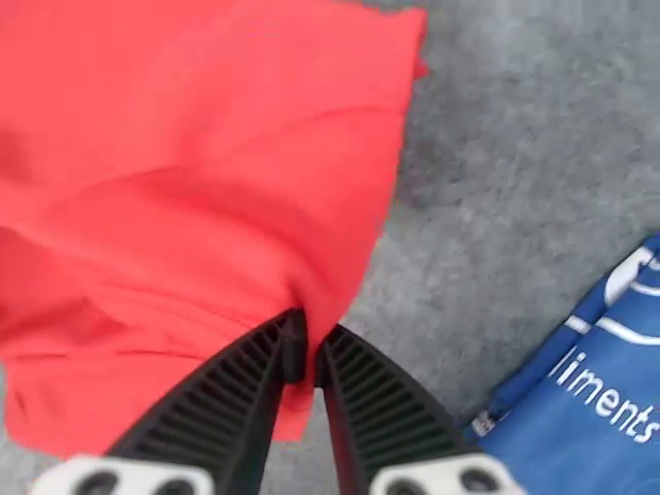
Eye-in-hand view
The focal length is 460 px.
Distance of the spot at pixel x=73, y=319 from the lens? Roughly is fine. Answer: ~20 cm
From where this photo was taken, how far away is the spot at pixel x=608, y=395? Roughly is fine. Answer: ~23 cm
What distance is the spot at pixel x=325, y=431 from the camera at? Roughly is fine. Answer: ~25 cm
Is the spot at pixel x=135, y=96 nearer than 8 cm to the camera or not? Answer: nope
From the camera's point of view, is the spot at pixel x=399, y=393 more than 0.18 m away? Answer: nope
